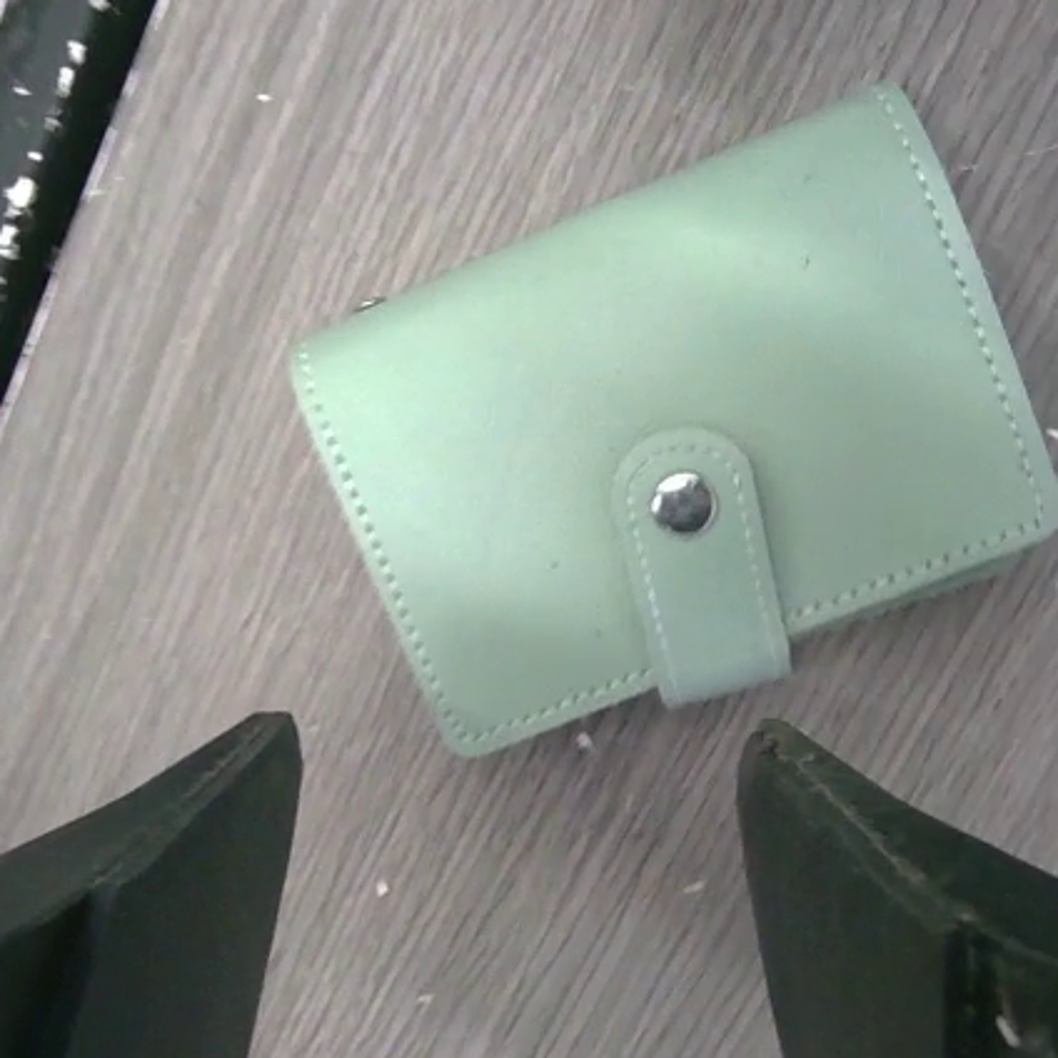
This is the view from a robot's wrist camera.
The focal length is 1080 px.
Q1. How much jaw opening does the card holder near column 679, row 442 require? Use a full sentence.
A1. The card holder near column 679, row 442 measures 0.104 m across.

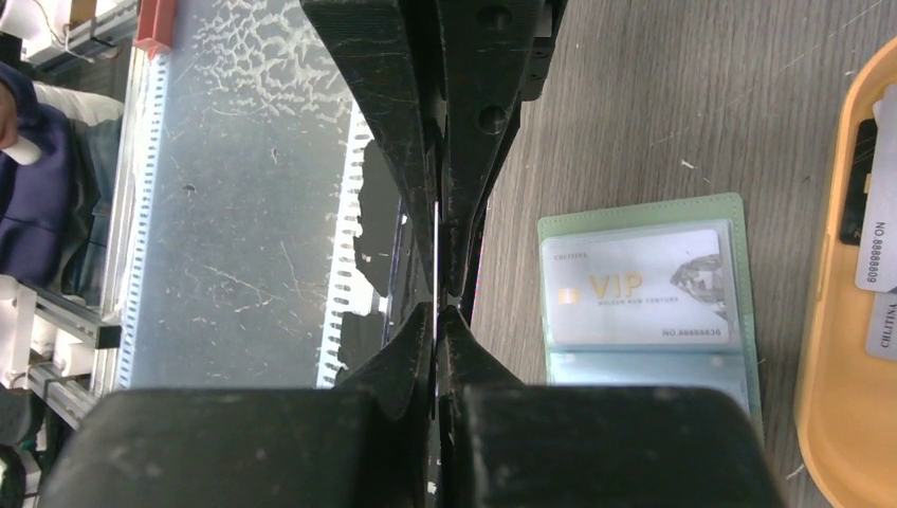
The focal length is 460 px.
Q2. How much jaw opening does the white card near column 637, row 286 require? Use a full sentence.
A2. The white card near column 637, row 286 measures 0.057 m across.

